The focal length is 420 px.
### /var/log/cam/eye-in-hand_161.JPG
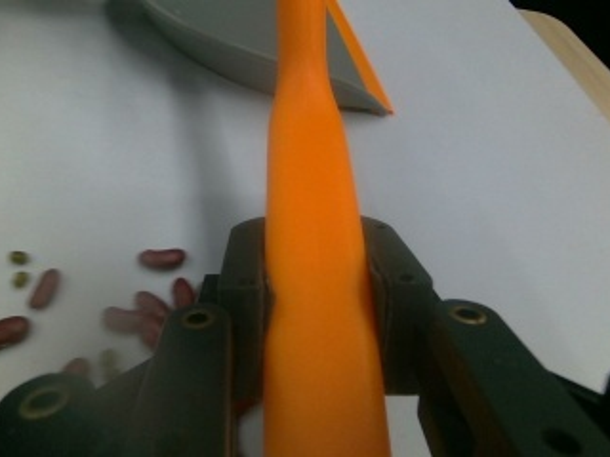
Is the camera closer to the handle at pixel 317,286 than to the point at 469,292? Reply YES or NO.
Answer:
YES
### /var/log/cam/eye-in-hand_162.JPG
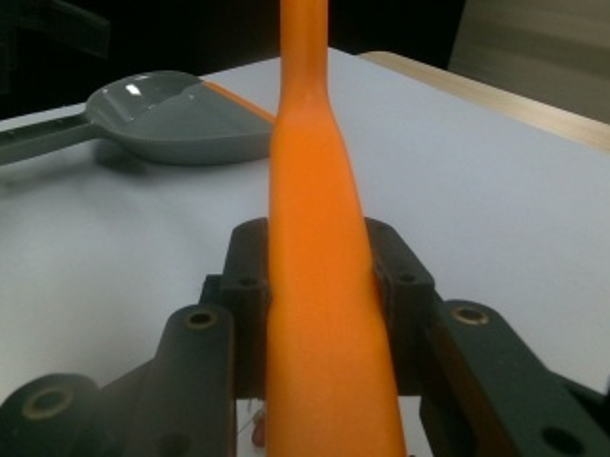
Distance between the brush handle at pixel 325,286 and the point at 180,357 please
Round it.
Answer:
3 cm
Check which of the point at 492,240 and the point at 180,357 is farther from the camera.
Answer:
the point at 492,240
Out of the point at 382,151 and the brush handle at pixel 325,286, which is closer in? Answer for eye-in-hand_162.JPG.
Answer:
the brush handle at pixel 325,286
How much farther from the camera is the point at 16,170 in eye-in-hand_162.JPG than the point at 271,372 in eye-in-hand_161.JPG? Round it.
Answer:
24 cm
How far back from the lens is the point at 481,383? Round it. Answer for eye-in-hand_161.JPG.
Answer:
6 cm
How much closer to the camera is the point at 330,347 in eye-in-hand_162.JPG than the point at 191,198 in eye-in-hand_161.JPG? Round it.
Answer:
10 cm
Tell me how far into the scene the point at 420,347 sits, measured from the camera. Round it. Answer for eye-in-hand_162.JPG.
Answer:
8 cm
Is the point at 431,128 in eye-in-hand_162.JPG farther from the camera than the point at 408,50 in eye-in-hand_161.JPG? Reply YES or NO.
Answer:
YES
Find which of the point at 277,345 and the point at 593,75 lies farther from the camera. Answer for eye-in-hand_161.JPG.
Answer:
the point at 593,75
